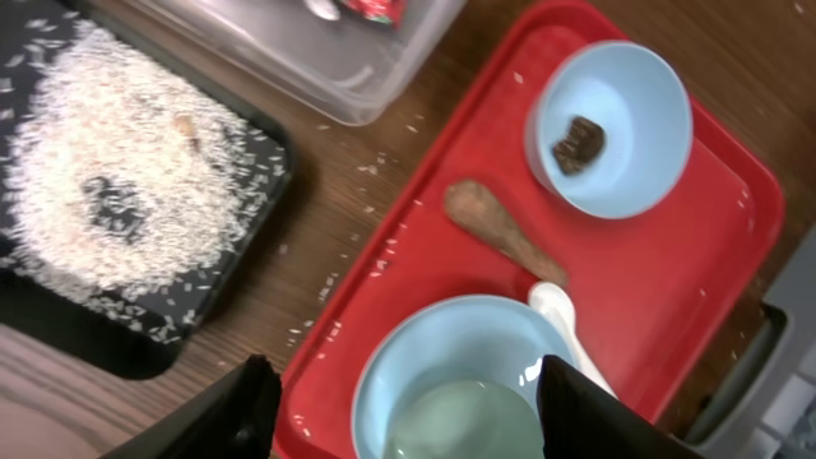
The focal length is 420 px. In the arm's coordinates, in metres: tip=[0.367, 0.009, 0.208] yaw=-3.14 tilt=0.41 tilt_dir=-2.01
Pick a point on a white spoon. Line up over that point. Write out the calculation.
White spoon: at (551, 301)
Where the gripper would land: (353, 249)
Error right in the picture ≈ 0.155 m
Error up in the picture ≈ -0.042 m
Picture right, in the arm's axes = (cos(yaw), sin(yaw)) = (cos(-3.14), sin(-3.14)) = (-1.000, -0.002)
Picture up, in the arm's axes = (-sin(yaw), cos(yaw)) = (0.002, -1.000)
Move = error right × picture right + error up × picture up = 0.155 × (-1.000, -0.002) + (-0.042) × (0.002, -1.000) = (-0.155, 0.042) m
Target = tip + move = (0.367, 0.009) + (-0.155, 0.042) = (0.212, 0.051) m
Length of the move = √((-0.155)² + 0.042²) = 0.161 m
Lined up before the move (within 0.02 m)? 0.161 ≥ 0.02, so no
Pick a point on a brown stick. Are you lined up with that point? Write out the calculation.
Brown stick: at (477, 212)
Where the gripper would land: (353, 249)
Error right in the picture ≈ 0.084 m
Error up in the picture ≈ 0.030 m
Picture right, in the arm's axes = (cos(yaw), sin(yaw)) = (cos(-3.14), sin(-3.14)) = (-1.000, -0.002)
Picture up, in the arm's axes = (-sin(yaw), cos(yaw)) = (0.002, -1.000)
Move = error right × picture right + error up × picture up = 0.084 × (-1.000, -0.002) + 0.030 × (0.002, -1.000) = (-0.084, -0.030) m
Target = tip + move = (0.367, 0.009) + (-0.084, -0.030) = (0.283, -0.021) m
Length of the move = √((-0.084)² + (-0.030)²) = 0.089 m
Lined up (within 0.02 m)? 0.089 ≥ 0.02, so no
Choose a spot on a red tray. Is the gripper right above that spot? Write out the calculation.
Red tray: at (661, 267)
Where the gripper would land: (353, 249)
Error right in the picture ≈ 0.266 m
Error up in the picture ≈ -0.018 m
Picture right, in the arm's axes = (cos(yaw), sin(yaw)) = (cos(-3.14), sin(-3.14)) = (-1.000, -0.002)
Picture up, in the arm's axes = (-sin(yaw), cos(yaw)) = (0.002, -1.000)
Move = error right × picture right + error up × picture up = 0.266 × (-1.000, -0.002) + (-0.018) × (0.002, -1.000) = (-0.266, 0.017) m
Target = tip + move = (0.367, 0.009) + (-0.266, 0.017) = (0.101, 0.026) m
Length of the move = √((-0.266)² + 0.017²) = 0.267 m
Lined up (within 0.02 m)? 0.267 ≥ 0.02, so no
